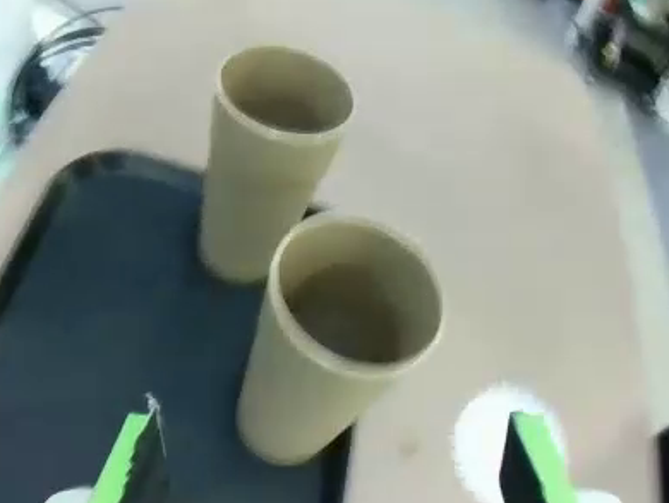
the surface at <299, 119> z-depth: 40.7 cm
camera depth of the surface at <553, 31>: 277.8 cm
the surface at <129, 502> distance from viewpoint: 10.9 cm
